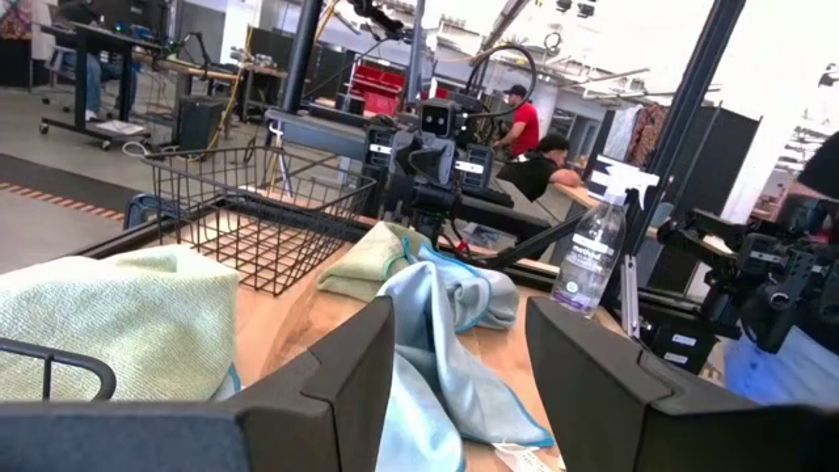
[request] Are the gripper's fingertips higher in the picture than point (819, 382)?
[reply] Yes.
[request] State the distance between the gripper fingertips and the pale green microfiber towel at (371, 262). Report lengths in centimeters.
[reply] ~44.6 centimeters.
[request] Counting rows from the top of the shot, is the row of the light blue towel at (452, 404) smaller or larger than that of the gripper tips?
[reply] Larger.
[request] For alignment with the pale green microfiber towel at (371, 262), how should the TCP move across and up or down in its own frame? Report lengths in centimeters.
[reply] 7.8 centimeters to the left; 15.9 centimeters down.
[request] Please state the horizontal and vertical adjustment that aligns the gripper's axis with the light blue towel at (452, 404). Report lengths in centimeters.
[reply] 1.5 centimeters to the right; 20.4 centimeters down.
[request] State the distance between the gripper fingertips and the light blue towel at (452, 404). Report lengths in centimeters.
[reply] ~28.6 centimeters.
